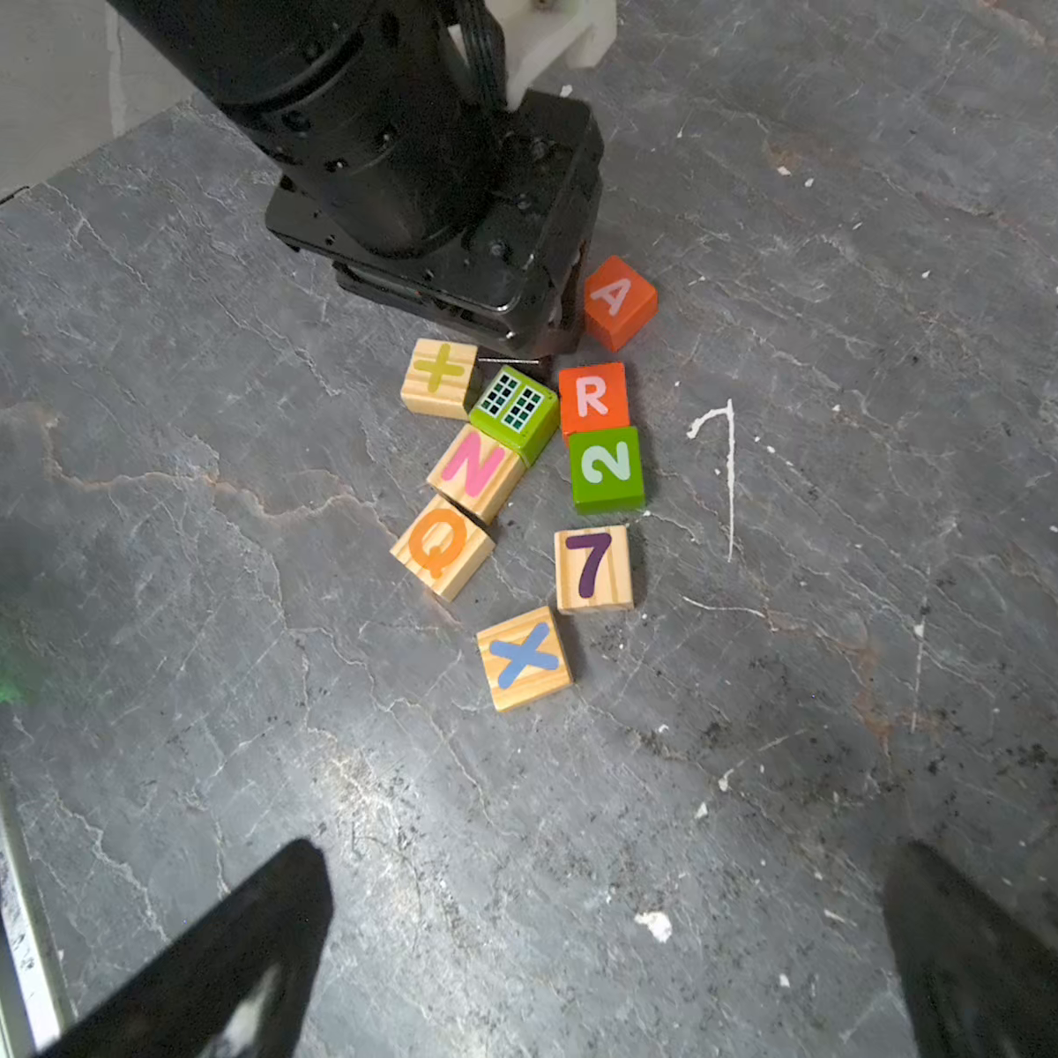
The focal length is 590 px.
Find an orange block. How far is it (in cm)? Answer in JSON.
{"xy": [621, 299], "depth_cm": 26.7}
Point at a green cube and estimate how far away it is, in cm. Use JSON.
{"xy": [608, 487], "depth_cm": 24.1}
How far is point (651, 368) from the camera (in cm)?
27.3
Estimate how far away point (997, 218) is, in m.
0.28
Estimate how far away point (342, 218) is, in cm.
16.4
